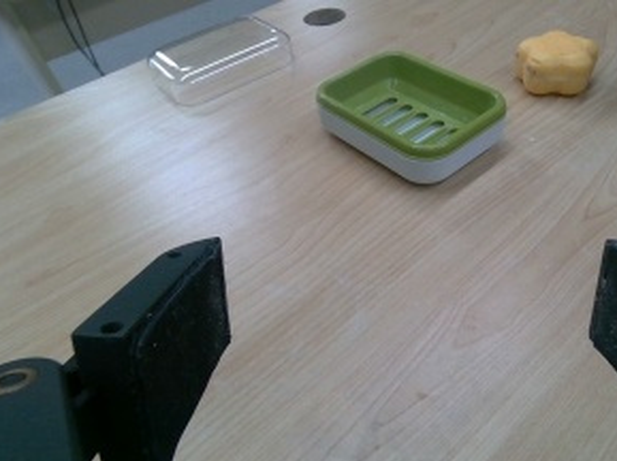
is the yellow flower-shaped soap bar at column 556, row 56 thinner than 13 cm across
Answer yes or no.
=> Yes
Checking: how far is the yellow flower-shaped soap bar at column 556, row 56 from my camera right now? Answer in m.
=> 0.364
